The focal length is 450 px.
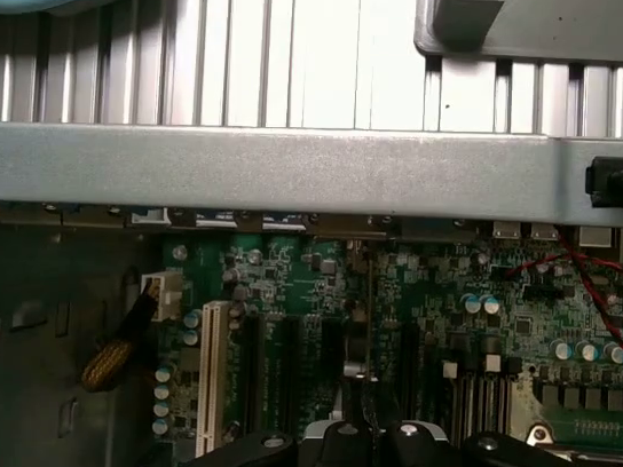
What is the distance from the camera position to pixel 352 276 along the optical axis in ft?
0.78

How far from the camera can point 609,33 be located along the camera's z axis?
23.4 centimetres

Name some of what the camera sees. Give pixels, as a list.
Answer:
- gpu (356,346)
- red wire (608,300)

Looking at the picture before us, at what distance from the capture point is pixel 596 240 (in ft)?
0.64

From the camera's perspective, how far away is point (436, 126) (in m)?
0.25

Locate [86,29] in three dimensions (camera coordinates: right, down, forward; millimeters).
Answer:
(-139, -126, 279)

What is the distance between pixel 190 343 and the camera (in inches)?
9.49

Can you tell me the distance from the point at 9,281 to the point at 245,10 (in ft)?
0.64

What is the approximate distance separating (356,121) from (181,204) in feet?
0.60

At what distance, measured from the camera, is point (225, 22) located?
26.8cm

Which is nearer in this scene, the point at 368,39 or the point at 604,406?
the point at 604,406

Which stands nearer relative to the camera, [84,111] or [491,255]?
[491,255]

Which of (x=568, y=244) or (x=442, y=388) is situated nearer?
(x=568, y=244)

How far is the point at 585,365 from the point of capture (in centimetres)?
22.2

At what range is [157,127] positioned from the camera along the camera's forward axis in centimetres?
9.1

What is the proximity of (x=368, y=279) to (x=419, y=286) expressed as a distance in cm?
2.7

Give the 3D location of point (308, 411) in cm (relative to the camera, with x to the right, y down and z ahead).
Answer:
(-0.1, 9.4, 24.1)

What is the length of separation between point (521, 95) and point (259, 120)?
15.1 centimetres
